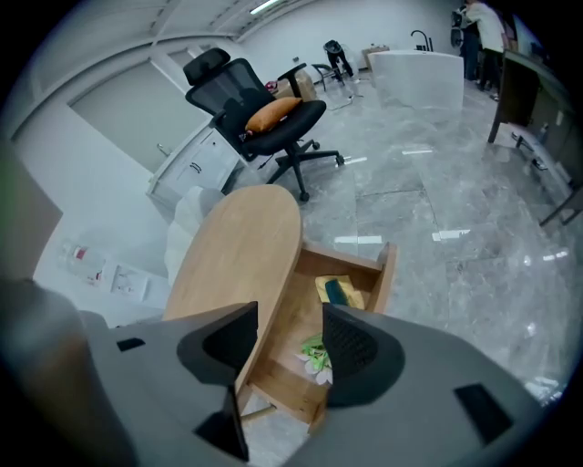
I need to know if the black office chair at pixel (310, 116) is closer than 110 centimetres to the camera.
Yes

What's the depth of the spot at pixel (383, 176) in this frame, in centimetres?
70.0 centimetres

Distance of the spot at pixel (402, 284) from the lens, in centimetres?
45.8 centimetres

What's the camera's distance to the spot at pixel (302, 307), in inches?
11.9 inches

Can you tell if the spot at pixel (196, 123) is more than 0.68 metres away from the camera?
Yes

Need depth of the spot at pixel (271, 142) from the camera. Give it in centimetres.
59.7 centimetres

